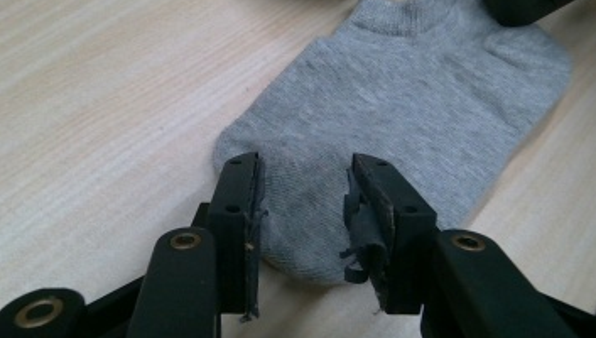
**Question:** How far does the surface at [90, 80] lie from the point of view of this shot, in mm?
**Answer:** 126 millimeters.

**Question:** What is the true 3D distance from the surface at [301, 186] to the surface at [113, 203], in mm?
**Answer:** 58 millimeters.

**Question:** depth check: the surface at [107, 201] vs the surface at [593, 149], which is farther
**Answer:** The surface at [593, 149].

